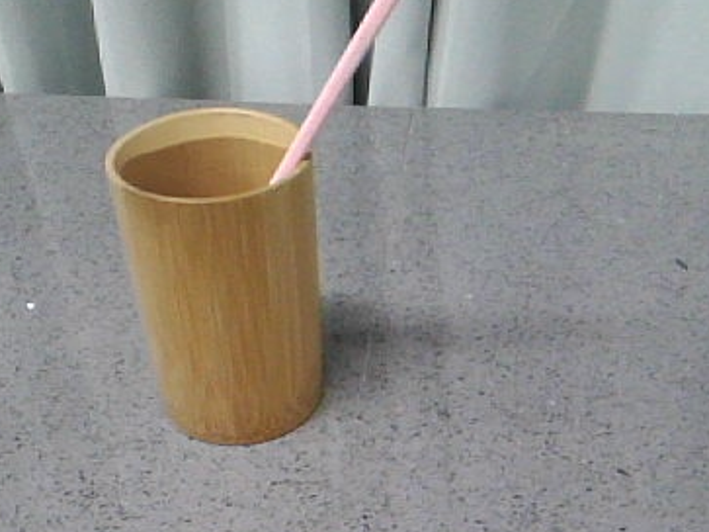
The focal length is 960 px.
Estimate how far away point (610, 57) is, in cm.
69.8
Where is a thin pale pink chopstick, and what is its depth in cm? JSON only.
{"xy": [344, 67], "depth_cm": 35.2}
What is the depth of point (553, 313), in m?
0.511
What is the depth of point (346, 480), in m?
0.423
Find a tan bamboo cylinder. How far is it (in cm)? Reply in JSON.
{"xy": [221, 274], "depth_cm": 37.5}
